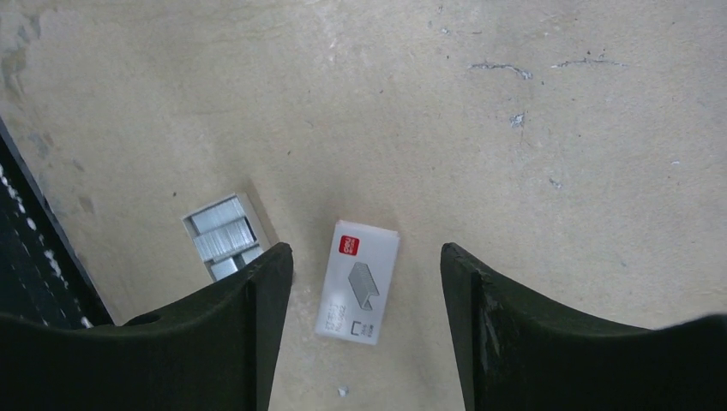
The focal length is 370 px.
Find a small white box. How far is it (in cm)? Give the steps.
Position in the image: (364, 247)
Endpoints: (345, 339), (369, 226)
Size in the image = √((369 - 345)² + (339 - 226)²) = 116 px
Real size ≈ 5.6 cm
Depth = focal length · real size / size in the image = 370 · 5.6 / 116 = 17.9 cm
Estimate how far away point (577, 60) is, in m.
0.17
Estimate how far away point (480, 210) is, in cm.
18.3
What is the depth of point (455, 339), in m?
0.13
